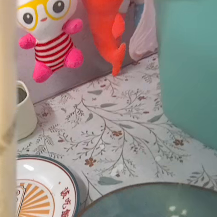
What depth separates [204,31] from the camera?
385 millimetres

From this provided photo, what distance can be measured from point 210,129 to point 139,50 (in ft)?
0.47

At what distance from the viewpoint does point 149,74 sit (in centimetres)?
66.9

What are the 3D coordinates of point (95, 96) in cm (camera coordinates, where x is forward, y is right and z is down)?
(63.3, -3.1, -2.3)

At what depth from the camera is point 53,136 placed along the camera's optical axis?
1.743 ft

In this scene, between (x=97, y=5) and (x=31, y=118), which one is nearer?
(x=31, y=118)

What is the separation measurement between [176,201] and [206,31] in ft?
0.58

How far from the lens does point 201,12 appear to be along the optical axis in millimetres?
375

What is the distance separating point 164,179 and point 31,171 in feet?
0.61

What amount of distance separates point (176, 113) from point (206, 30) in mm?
138

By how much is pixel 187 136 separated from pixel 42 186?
8.83 inches

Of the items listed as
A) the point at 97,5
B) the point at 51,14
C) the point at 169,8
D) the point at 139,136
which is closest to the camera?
the point at 169,8

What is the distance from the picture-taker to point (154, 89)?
61.9 centimetres

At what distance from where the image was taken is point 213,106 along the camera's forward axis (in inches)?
16.71

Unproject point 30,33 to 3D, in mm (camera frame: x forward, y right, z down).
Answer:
(586, -156, -141)

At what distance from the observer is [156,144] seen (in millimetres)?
482

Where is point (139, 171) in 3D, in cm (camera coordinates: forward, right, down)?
(43.8, 3.9, 8.4)

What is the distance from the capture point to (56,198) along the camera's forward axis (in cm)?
39.1

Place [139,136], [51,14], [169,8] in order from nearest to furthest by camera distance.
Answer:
[169,8]
[139,136]
[51,14]

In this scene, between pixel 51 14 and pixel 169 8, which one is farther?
pixel 51 14

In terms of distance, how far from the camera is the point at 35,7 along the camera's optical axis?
1.822 feet

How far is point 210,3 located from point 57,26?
29.9 cm

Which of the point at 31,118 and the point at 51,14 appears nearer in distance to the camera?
the point at 31,118
